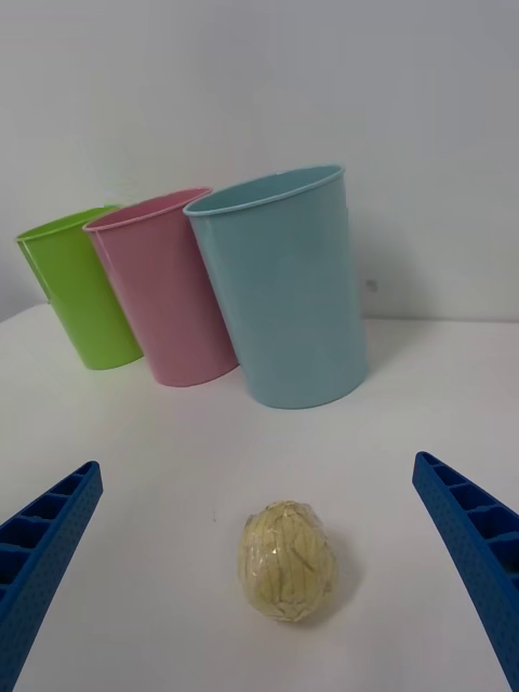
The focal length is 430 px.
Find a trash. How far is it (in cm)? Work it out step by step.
Pixel: (287, 560)
Opposite edges: (242, 583), (329, 542)
Apparent span = √((329 - 242)² + (583 - 542)²) = 96 px
Physical span ≈ 5.9 cm
Distance = focal length × physical span / apparent span = 430 × 5.9 / 96 = 26.4 cm
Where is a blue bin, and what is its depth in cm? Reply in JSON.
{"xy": [287, 287], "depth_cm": 38.9}
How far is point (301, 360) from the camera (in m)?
0.427
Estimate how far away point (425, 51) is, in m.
0.405
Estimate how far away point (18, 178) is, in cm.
91.2
